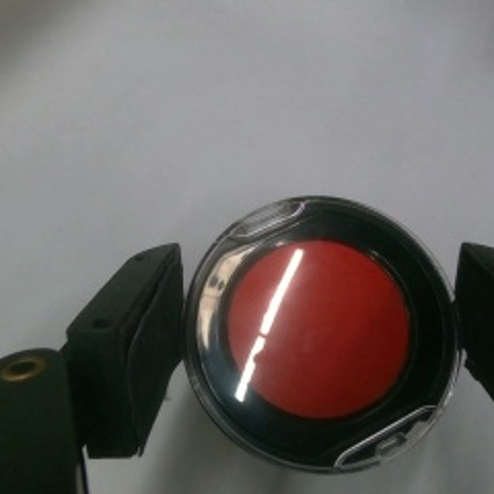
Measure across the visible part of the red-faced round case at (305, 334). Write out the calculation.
Physical size ≈ 5.2 cm
Edge pixels: (188, 334), (457, 334)
Size in pixels = 457 - 188 = 269 px
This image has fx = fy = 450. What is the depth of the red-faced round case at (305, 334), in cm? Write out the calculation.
Distance = focal length × physical size / size in pixels = 450 × 5.2 / 269 = 8.7 cm
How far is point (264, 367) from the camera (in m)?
0.08
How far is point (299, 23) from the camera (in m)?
0.21
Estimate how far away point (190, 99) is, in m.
0.18
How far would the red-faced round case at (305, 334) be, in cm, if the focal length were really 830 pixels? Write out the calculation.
Distance = focal length × physical size / size in pixels = 830 × 5.2 / 269 = 16.0 cm
